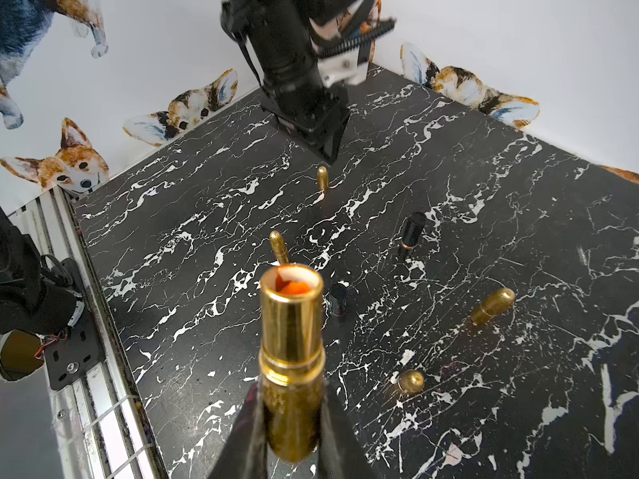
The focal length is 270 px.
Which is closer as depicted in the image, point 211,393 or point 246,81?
point 211,393

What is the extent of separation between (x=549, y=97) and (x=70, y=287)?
83.2 centimetres

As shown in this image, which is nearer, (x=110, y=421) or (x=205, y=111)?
(x=110, y=421)

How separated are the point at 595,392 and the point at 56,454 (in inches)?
24.02

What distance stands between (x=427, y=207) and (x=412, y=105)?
239 millimetres

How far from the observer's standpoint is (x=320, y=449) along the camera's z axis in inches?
2.57

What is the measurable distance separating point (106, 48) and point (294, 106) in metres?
0.461

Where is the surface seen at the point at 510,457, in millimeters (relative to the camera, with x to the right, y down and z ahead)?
(186, 200, 281)

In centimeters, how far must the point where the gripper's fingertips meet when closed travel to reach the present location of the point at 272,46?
25.6

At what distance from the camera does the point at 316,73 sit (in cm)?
27.2

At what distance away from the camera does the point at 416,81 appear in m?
0.626

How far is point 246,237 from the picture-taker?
42.8 centimetres

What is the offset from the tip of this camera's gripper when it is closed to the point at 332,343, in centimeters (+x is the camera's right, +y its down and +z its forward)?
(2.3, 7.1, 24.7)

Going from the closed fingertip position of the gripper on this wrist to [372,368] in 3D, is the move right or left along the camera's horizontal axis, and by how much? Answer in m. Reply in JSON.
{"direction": "right", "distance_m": 0.069}

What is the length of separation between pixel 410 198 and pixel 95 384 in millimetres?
516

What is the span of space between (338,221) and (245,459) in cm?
38.5

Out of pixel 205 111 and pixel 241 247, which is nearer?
pixel 241 247

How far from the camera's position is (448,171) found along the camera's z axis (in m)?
0.467

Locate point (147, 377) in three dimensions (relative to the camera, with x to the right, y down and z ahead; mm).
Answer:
(-227, 169, 332)

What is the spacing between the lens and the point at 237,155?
0.526 meters

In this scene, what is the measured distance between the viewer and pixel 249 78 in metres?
0.687

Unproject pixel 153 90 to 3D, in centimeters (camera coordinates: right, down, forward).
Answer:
(-36.6, -30.6, 56.0)

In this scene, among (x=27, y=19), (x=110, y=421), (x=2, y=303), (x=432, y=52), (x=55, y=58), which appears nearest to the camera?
(x=2, y=303)

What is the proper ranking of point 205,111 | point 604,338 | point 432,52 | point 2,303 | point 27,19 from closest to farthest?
point 2,303
point 604,338
point 27,19
point 432,52
point 205,111

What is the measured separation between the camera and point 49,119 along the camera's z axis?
47.0 centimetres

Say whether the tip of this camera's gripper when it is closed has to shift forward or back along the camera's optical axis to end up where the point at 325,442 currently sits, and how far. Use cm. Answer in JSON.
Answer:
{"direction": "back", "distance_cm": 2.9}

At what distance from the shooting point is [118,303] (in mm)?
385
